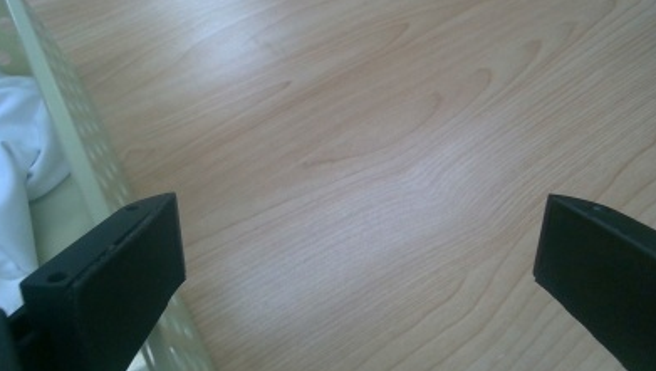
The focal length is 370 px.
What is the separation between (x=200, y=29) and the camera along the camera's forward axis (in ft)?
0.831

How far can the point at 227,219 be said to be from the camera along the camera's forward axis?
0.189 metres

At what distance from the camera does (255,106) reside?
0.223m

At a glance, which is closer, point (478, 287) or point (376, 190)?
point (478, 287)

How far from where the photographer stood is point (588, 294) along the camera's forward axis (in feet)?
0.252

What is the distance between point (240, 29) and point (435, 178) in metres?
0.169

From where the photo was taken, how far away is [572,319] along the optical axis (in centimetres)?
16.9

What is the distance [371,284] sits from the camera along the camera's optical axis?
17.5 cm

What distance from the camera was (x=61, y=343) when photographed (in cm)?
5.7

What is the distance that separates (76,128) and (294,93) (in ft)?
0.436

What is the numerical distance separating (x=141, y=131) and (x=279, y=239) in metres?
0.107

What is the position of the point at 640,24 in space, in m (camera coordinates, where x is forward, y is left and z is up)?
(0.264, -0.227, 0.117)

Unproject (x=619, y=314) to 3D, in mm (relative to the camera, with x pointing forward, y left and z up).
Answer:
(70, -56, -25)

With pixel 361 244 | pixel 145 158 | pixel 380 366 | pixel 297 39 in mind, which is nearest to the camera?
pixel 380 366

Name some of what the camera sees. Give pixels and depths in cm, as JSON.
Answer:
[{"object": "cloth", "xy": [2, 177], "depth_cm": 16.2}, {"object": "basket wall", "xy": [62, 126], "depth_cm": 11.3}]

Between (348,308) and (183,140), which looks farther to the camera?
(183,140)

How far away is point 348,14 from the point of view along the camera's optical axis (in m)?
0.263

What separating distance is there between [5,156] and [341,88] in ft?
0.579
